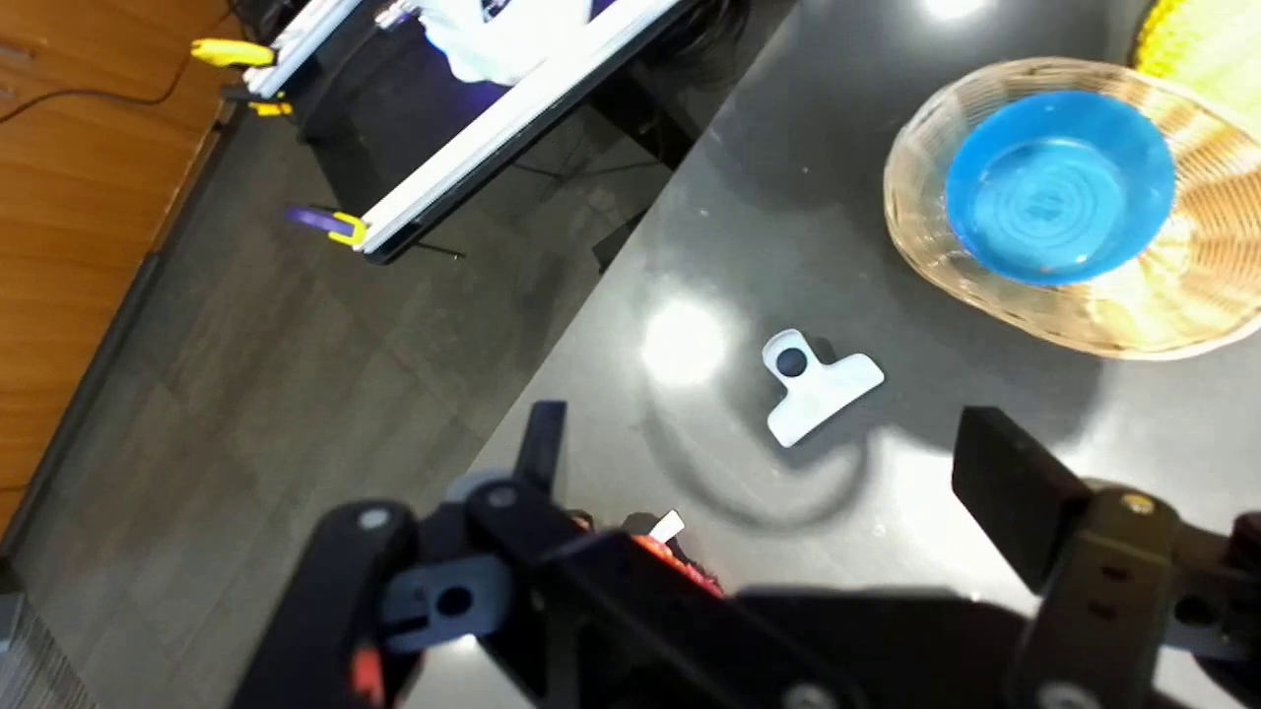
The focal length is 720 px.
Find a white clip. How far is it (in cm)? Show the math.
Pixel: (818, 388)
Edges: (777, 332), (835, 414)
Size in the image = √((835 − 777)² + (414 − 332)²) = 100 px
True size ≈ 7.3 cm
Distance = focal length × true size / size in the image = 720 × 7.3 / 100 = 52.6 cm
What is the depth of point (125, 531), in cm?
223.5
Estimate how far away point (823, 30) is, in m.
0.552
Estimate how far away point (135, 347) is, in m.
2.229
